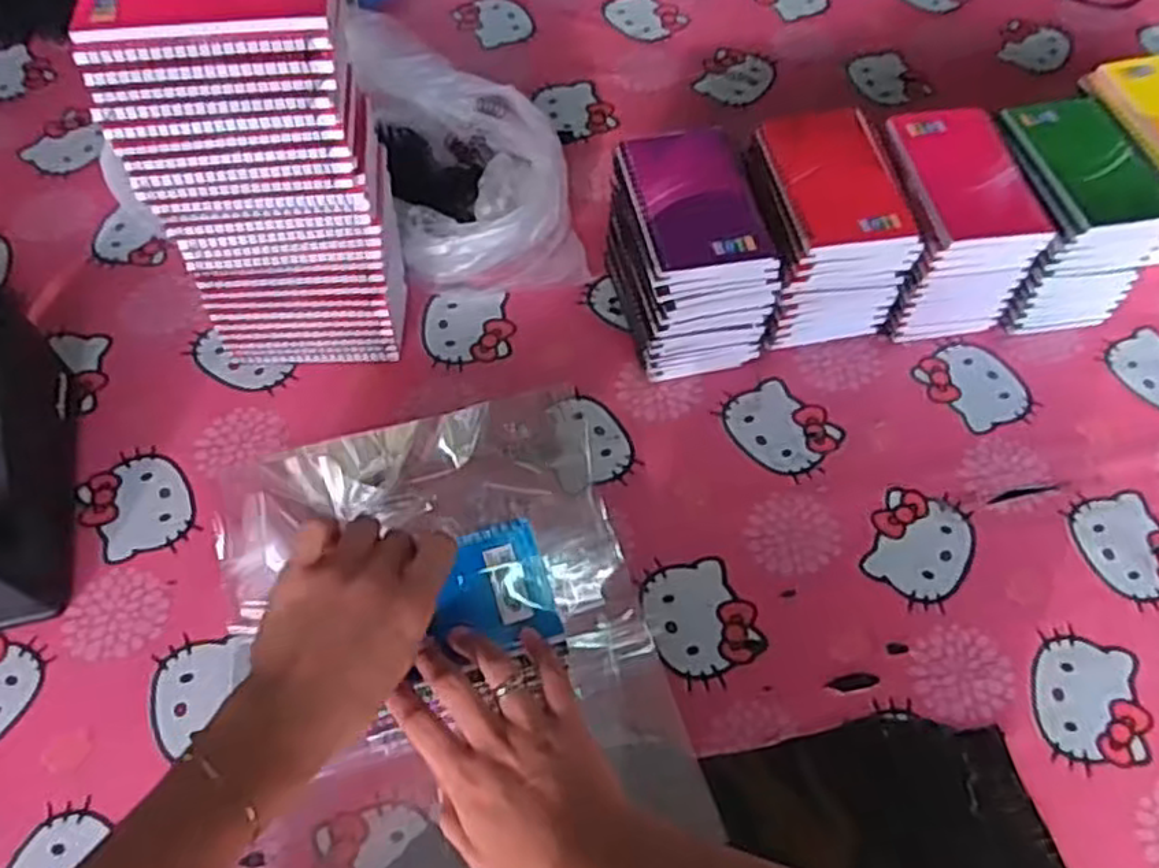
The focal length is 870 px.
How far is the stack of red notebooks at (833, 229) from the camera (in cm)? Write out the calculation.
Opposite edges: (837, 108), (836, 340)
Actual size ~ 18.3 cm
Apparent size = sqrt((837 - 836)**2 + (340 - 108)**2) = 232 px
Distance = focal length * actual size / apparent size = 870 * 18.3 / 232 = 68.6 cm
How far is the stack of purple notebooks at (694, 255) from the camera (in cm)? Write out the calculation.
Opposite edges: (694, 130), (694, 375)
Actual size ~ 18.8 cm
Apparent size = 375 - 130 = 245 px
Distance = focal length * actual size / apparent size = 870 * 18.8 / 245 = 66.8 cm
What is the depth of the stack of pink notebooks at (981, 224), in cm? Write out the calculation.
Opposite edges: (971, 107), (971, 334)
Actual size ~ 18.1 cm
Apparent size = 334 - 107 = 227 px
Distance = focal length * actual size / apparent size = 870 * 18.1 / 227 = 69.4 cm
